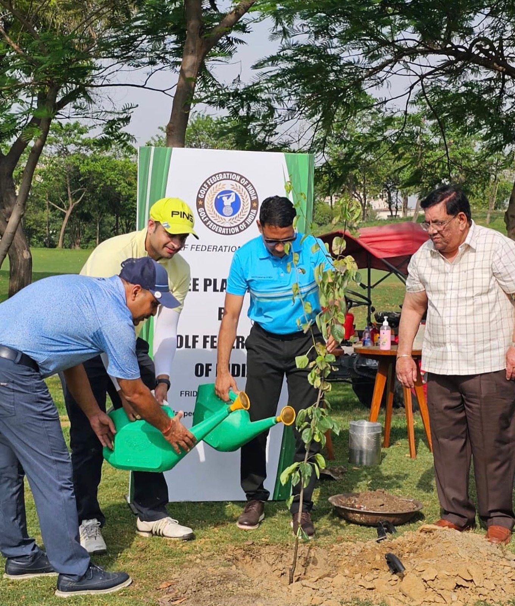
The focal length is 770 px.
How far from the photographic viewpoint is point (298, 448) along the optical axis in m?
4.70

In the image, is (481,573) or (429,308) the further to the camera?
(429,308)

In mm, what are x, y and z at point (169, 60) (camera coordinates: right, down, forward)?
(-880, -2435, 7777)

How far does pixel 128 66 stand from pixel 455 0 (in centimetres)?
312

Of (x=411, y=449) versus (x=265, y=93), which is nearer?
(x=411, y=449)

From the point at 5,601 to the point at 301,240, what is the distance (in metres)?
2.24

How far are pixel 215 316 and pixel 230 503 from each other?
1.29m

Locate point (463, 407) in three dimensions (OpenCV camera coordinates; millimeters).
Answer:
(1242, 629, 4668)

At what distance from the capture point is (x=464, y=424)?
15.3ft

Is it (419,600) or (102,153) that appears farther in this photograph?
(102,153)

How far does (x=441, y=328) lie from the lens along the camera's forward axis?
4566 millimetres

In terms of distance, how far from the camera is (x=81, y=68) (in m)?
6.80

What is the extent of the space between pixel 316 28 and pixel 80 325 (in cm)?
486

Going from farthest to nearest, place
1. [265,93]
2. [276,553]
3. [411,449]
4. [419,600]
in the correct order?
[265,93] > [411,449] > [276,553] > [419,600]

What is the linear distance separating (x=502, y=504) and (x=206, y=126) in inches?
362

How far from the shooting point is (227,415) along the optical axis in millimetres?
4102

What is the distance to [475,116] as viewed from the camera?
845 centimetres

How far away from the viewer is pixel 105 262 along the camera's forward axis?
4211 mm

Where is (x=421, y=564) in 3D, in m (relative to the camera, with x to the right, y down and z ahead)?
(0.81, 1.29, 3.84)

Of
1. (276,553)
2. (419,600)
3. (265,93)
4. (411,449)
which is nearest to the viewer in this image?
(419,600)

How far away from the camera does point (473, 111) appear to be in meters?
8.43

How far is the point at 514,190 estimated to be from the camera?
8.65m

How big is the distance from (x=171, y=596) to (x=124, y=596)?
23 cm
